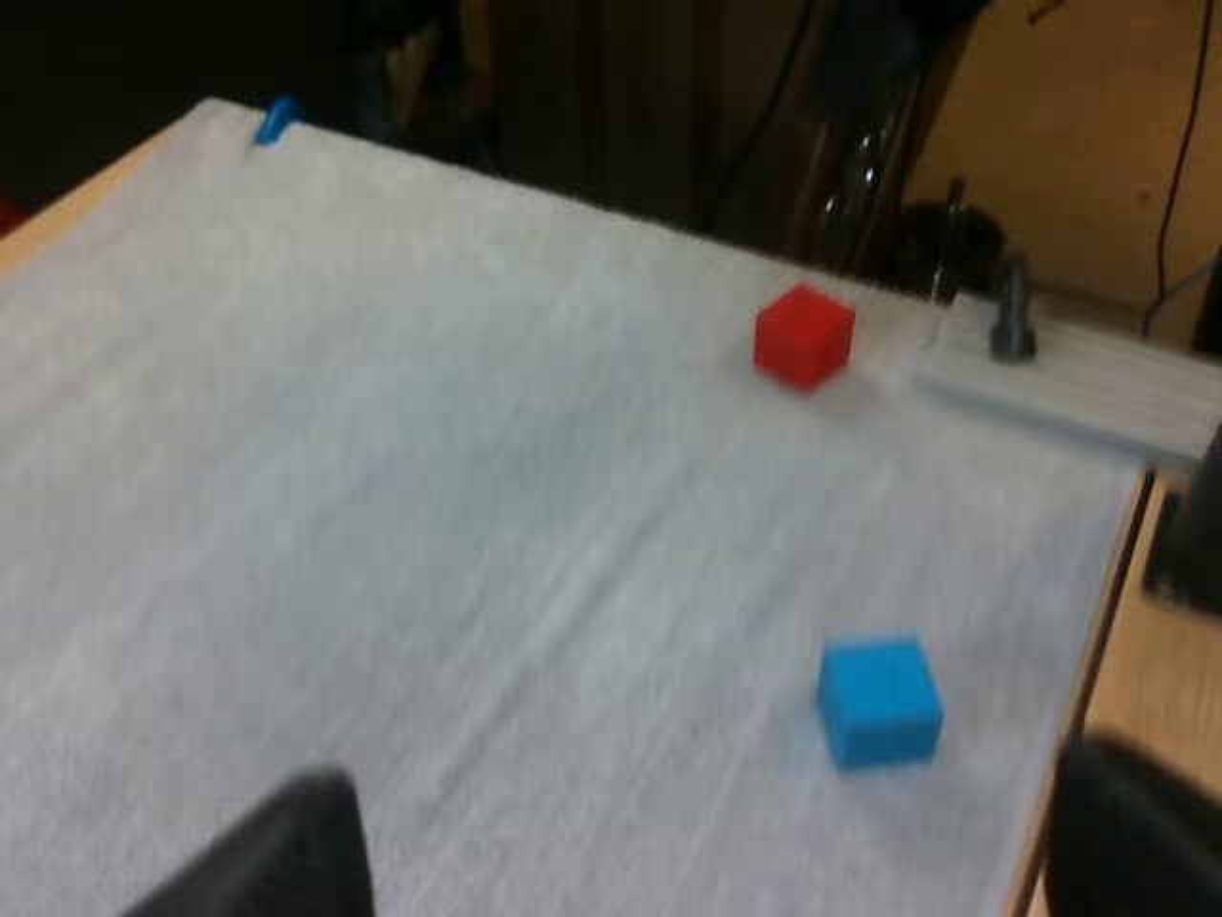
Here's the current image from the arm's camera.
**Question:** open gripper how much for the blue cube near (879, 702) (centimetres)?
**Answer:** 4.8 centimetres

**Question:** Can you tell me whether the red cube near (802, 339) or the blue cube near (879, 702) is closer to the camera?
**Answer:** The blue cube is nearer the lens.

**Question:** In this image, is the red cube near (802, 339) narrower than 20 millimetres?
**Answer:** no

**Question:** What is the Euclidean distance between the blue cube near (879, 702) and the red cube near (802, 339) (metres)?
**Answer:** approx 0.192 metres

